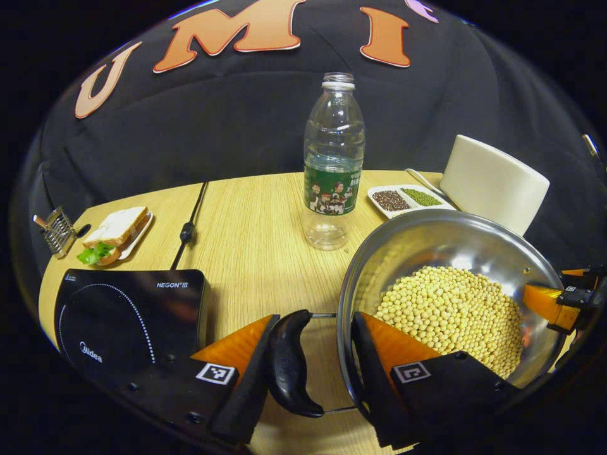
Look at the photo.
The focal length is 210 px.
> Compute the depth of point (238, 226) in camera coordinates. Give it in metres.
0.307
> From where the camera sits, does point (437, 235) lie nearer than point (191, 289)? Return a boolean.
False
> Which of the two, point (196, 200) or point (485, 234), is further from the camera?
point (196, 200)
